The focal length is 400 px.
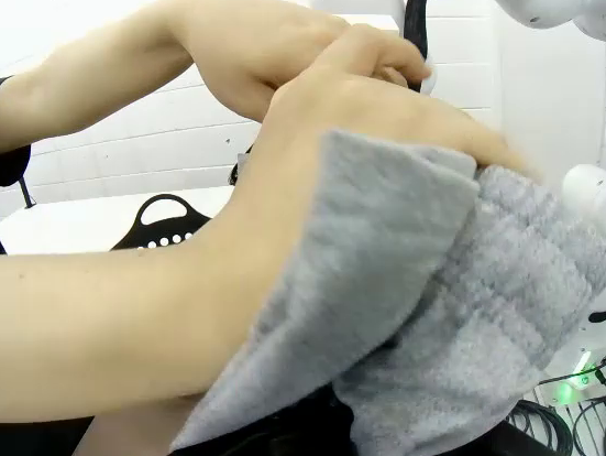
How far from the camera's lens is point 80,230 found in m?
1.182

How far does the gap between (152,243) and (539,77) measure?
1.564 metres

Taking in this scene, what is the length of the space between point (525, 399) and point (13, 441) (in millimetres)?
831

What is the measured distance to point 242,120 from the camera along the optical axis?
168.7 centimetres

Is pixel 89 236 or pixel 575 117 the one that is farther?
pixel 575 117

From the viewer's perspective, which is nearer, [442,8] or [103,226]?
[103,226]

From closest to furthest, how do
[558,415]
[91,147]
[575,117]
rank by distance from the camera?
1. [558,415]
2. [575,117]
3. [91,147]

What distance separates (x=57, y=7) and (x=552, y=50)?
232.5 cm

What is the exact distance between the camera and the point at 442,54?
1.508 metres

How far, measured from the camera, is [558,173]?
60.15 inches

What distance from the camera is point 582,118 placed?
1.393 m

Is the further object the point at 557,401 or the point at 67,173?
the point at 67,173

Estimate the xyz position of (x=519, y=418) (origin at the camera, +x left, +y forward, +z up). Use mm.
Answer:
(-391, 583, -341)

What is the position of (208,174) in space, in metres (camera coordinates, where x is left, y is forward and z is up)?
(0.442, 1.810, 0.249)

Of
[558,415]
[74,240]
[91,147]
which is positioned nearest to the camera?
[558,415]

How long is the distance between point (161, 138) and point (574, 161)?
1921 mm

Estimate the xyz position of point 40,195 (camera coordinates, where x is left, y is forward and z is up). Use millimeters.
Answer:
(1553, 1987, 191)

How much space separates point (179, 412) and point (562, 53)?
1.776 meters

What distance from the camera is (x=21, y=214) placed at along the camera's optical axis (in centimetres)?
141.6

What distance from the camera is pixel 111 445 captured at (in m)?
0.472

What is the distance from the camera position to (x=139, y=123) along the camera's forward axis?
1741 mm

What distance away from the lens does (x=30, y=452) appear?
1.254 ft

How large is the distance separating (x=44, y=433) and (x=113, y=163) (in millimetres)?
1661
